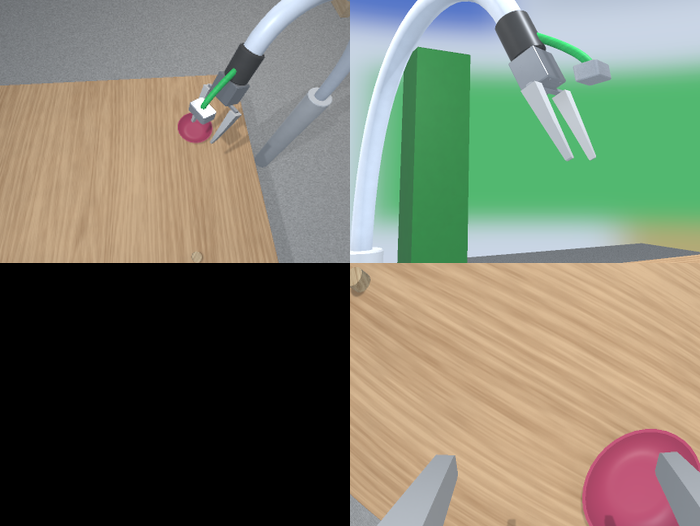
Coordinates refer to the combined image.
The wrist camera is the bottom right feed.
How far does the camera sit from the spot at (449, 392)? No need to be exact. about 31 centimetres
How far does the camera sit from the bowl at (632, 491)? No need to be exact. about 28 centimetres
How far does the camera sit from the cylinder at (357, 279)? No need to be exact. about 30 centimetres
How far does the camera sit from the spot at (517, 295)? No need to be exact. about 31 centimetres
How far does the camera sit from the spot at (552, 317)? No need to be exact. about 30 centimetres
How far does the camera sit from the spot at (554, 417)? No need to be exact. about 29 centimetres
